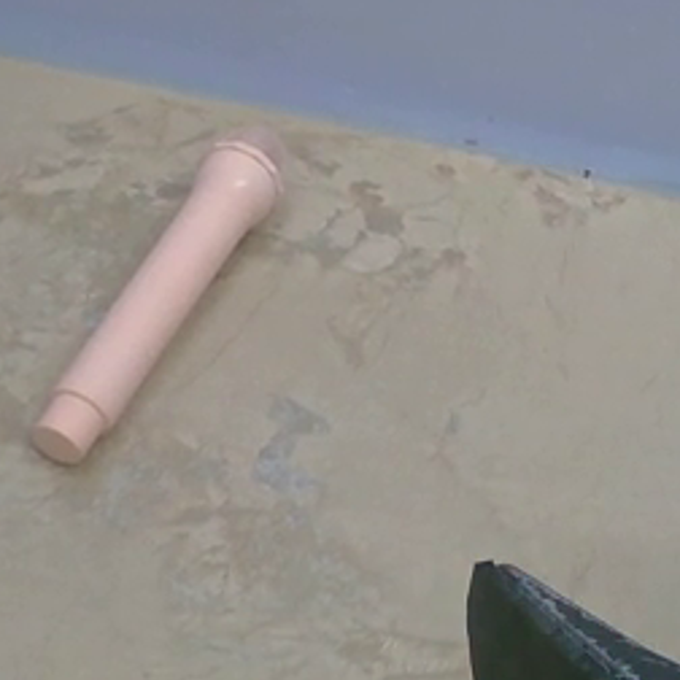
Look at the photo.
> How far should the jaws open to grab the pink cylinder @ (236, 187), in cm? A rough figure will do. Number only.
3
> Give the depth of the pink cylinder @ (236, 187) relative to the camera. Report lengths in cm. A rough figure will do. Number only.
55
